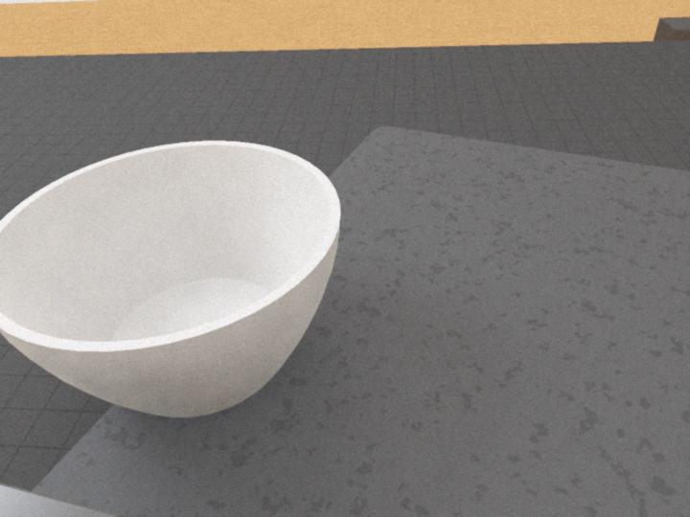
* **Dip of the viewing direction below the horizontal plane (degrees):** 38
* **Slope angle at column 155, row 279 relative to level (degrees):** 60
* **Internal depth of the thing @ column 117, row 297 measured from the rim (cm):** 6.6
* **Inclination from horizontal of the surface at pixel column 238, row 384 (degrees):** 65
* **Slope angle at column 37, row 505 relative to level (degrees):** 0
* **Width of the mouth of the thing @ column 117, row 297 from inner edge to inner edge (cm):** 13.3
